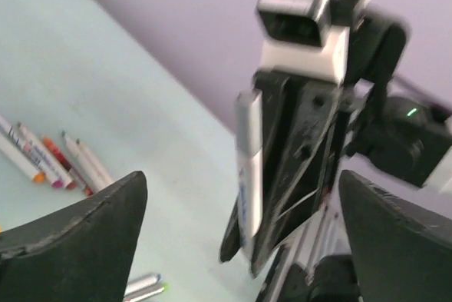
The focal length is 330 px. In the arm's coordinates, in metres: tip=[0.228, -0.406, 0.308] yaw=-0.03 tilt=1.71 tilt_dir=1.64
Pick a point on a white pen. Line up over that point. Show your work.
White pen: at (10, 150)
Where the gripper would land: below the image
Gap right in the image ≈ -0.139 m
Gap up in the image ≈ 0.185 m
Image right, in the arm's axes = (cos(yaw), sin(yaw)) = (cos(-0.03), sin(-0.03)) = (1.000, -0.030)
Image up, in the arm's axes = (-sin(yaw), cos(yaw)) = (0.030, 1.000)
Move = gap right × image right + gap up × image up = -0.139 × (1.000, -0.030) + 0.185 × (0.030, 1.000) = (-0.133, 0.189) m
New position = tip + move = (0.228, -0.406) + (-0.133, 0.189) = (0.095, -0.217) m
Distance to move = √((-0.133)² + 0.189²) = 0.231 m
Lined up to begin with (within 0.02 m)? 0.231 ≥ 0.02, so no
